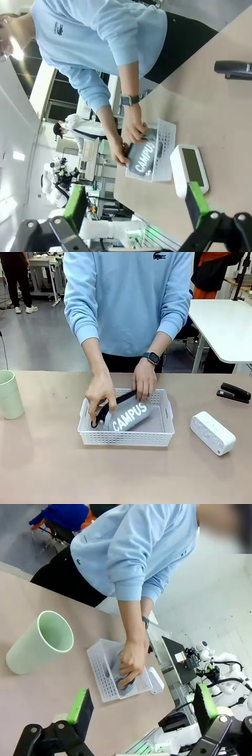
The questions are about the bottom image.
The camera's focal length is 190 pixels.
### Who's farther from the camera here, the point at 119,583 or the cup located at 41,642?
I think the point at 119,583.

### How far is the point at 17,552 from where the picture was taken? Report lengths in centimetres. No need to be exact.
About 184 centimetres from the camera.

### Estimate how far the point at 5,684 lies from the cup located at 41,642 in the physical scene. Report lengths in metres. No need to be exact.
Roughly 0.16 metres in a straight line.

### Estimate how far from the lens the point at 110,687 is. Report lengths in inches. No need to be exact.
It's roughly 23 inches from the lens.

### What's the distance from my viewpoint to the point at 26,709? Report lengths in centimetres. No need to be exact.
About 36 centimetres from the camera.

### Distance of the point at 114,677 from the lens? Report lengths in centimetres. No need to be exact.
Somewhere near 69 centimetres.

